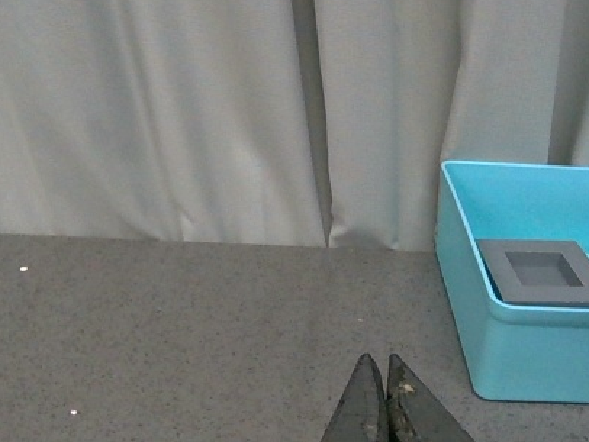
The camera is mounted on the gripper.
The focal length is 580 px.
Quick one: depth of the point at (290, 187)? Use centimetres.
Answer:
about 61.3 centimeters
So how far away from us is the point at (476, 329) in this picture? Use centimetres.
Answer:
about 43.7 centimeters
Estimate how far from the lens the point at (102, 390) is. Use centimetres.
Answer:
about 45.2 centimeters
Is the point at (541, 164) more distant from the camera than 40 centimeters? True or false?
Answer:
true
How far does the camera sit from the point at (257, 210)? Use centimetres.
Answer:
about 63.6 centimeters
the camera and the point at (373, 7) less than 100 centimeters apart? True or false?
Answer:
true
